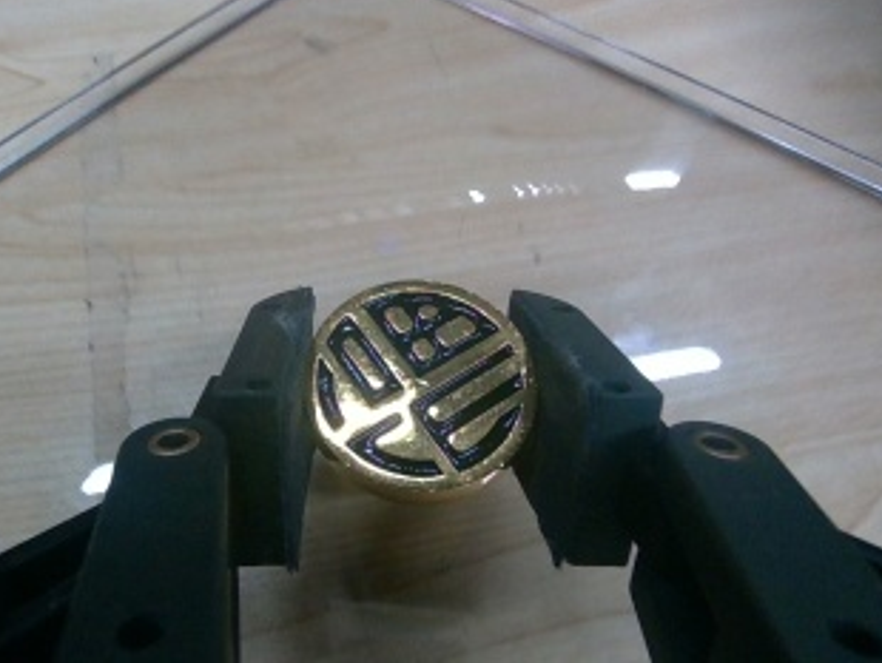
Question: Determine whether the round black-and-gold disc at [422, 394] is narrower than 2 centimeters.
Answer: no

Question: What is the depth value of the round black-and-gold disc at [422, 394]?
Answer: 8.5 centimeters

